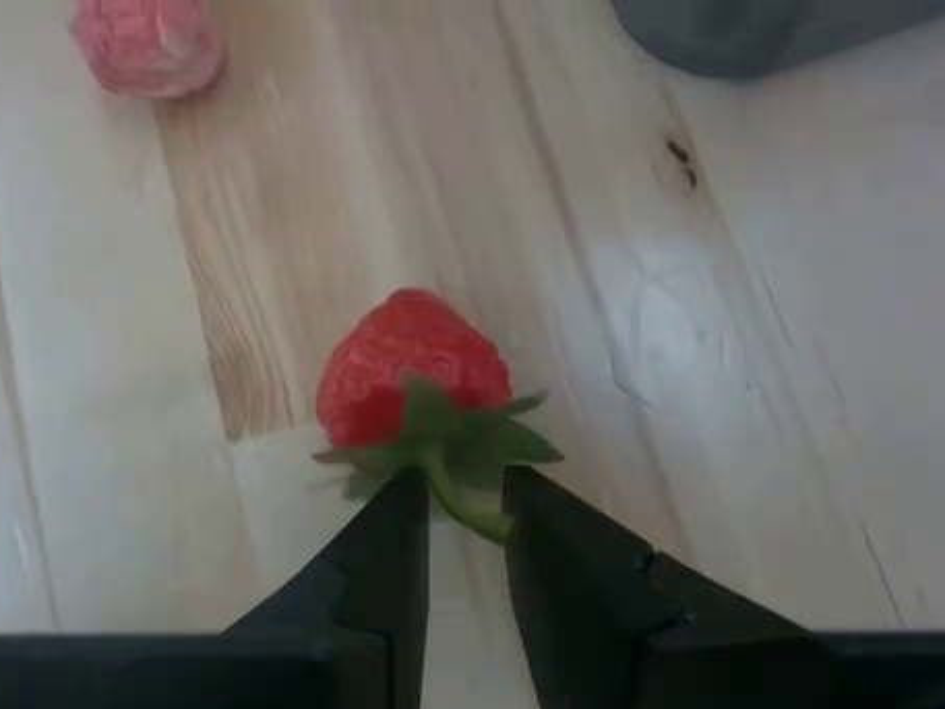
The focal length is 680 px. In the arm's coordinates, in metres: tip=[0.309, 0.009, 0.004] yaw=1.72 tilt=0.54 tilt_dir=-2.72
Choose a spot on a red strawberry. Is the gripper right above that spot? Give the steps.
Red strawberry: pixel (404, 371)
Where the gripper would land: (469, 490)
Offset right in the picture ≈ -0.009 m
Offset up in the picture ≈ 0.020 m
Picture right, in the arm's axes = (cos(yaw), sin(yaw)) = (cos(1.72), sin(1.72)) = (-0.149, 0.989)
Picture up, in the arm's axes = (-sin(yaw), cos(yaw)) = (-0.989, -0.149)
Move = offset right × picture right + offset up × picture up = -0.009 × (-0.149, 0.989) + 0.020 × (-0.989, -0.149) = (-0.018, -0.012) m
Goal = tip + move = (0.309, 0.009) + (-0.018, -0.012) = (0.291, -0.003) m
Length of the move = √((-0.018)² + (-0.012)²) = 0.022 m
Lined up (within 0.02 m)? 0.022 ≥ 0.02, so no
